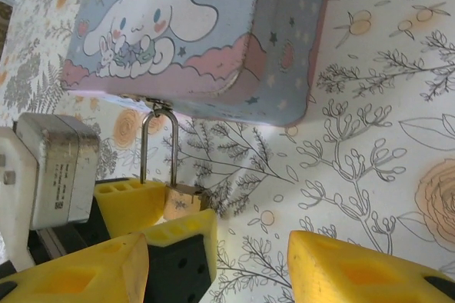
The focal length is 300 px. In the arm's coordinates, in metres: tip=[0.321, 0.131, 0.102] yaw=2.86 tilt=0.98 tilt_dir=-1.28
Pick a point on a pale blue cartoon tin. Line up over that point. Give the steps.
Pale blue cartoon tin: at (197, 25)
Spot straight below the gripper: (322, 240)
Gap right in the picture: about -0.018 m
Gap up in the picture: about 0.099 m
Picture right, in the arm's axes = (cos(yaw), sin(yaw)) = (cos(2.86), sin(2.86)) = (-0.961, 0.278)
Picture up, in the arm's axes = (-sin(yaw), cos(yaw)) = (-0.278, -0.961)
Move = gap right * picture right + gap up * picture up = -0.018 * (-0.961, 0.278) + 0.099 * (-0.278, -0.961) = (-0.010, -0.100) m
Goal = tip + move = (0.321, 0.131) + (-0.010, -0.100) = (0.311, 0.031) m
Distance to move = sqrt((-0.010)^2 + (-0.100)^2) = 0.100 m
Lined up before moving (within 0.02 m)? 0.100 >= 0.02, so no
